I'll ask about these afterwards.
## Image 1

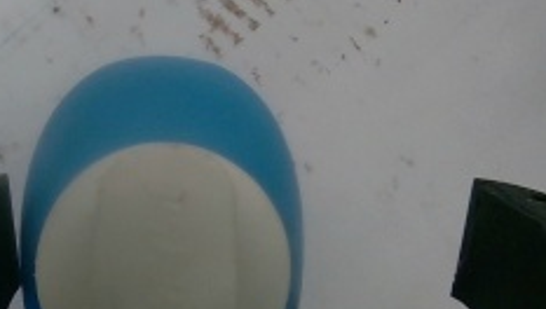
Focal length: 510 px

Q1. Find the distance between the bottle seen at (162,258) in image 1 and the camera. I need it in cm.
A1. About 5.5 cm.

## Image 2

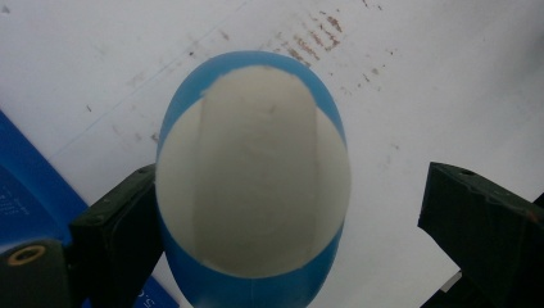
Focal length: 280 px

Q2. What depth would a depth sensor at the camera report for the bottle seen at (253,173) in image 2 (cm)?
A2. About 3.9 cm.

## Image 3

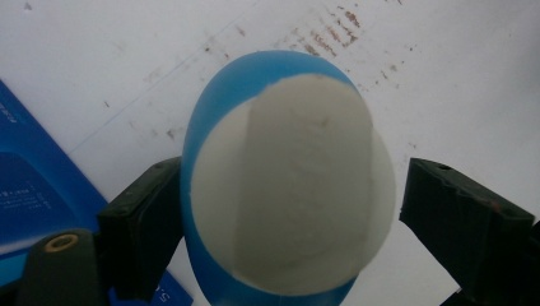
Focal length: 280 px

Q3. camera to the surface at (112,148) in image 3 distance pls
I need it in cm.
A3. About 22.7 cm.

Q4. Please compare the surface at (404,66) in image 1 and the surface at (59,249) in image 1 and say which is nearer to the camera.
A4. The surface at (59,249) in image 1.

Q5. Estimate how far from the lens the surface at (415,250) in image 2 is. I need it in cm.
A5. About 24.3 cm.

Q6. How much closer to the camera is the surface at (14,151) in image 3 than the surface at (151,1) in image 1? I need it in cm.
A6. 6.7 cm.

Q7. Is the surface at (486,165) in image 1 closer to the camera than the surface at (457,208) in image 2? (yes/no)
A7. No.

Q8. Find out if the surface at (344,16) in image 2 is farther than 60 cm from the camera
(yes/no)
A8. No.

